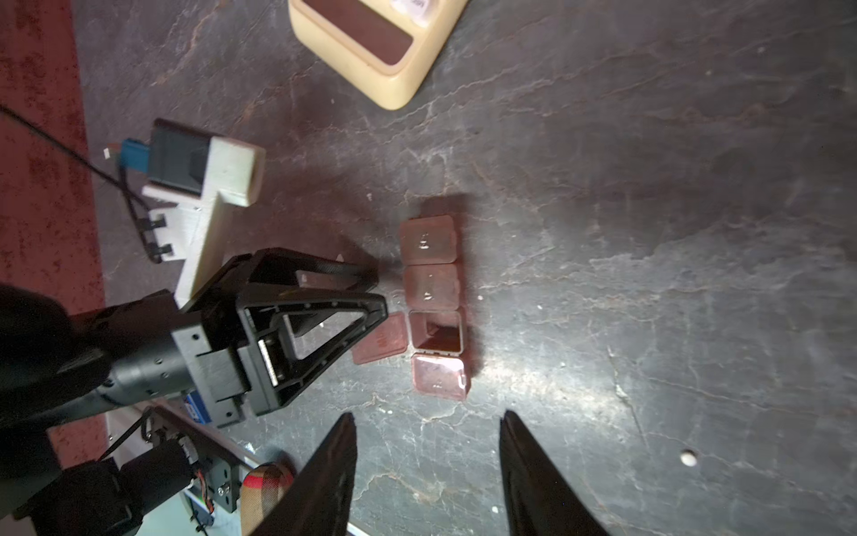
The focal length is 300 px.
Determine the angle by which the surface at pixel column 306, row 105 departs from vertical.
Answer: About 90 degrees
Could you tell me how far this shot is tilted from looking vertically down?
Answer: About 27 degrees
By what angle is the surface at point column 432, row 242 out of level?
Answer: About 1 degree
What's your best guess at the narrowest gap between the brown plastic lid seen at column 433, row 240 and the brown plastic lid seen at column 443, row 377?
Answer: About 6 centimeters
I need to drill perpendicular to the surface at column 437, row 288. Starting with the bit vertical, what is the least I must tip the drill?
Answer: About 1 degree
